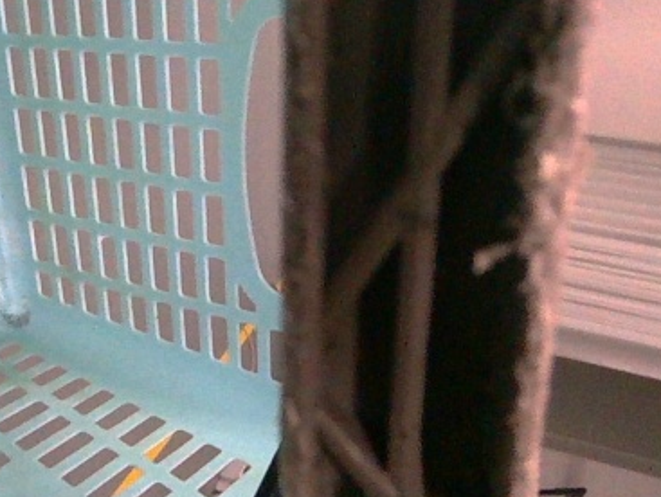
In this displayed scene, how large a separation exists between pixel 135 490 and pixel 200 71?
155 mm

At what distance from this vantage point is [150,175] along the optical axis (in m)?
0.284

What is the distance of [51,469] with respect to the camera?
269mm

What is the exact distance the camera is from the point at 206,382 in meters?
0.302

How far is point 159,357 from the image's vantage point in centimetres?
31.4

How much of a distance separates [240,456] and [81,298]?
0.111m

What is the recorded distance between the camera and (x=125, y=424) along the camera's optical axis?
293 millimetres

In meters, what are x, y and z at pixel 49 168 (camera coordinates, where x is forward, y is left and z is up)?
(0.309, 0.123, 0.035)

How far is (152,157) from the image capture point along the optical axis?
0.280 meters

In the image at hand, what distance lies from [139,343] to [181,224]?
0.218ft

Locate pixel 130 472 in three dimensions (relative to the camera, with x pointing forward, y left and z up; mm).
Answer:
(269, 76, -85)

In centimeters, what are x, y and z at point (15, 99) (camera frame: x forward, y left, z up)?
(30.1, 13.6, 6.4)

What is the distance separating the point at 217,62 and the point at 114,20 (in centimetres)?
4.9

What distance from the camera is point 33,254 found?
33.1 cm

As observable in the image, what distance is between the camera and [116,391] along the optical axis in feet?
1.018

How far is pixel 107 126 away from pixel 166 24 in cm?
5.4

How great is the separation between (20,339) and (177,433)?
105 mm

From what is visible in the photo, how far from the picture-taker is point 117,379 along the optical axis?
1.025 feet
